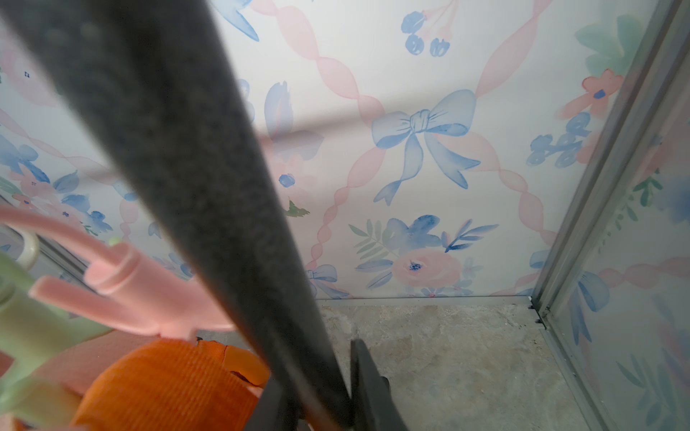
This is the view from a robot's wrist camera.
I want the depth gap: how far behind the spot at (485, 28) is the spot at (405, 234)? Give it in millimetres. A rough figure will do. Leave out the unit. 202
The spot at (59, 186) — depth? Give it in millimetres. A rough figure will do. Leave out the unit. 536
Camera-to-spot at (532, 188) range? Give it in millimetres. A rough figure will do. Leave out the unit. 389
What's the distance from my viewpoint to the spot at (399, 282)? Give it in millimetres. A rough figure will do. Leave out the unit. 577
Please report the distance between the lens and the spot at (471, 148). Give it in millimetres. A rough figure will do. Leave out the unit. 368
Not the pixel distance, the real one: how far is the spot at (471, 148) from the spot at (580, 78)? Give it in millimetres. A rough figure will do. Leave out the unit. 132
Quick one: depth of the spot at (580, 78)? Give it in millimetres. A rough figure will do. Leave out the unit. 297
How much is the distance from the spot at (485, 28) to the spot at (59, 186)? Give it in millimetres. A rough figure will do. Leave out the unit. 837
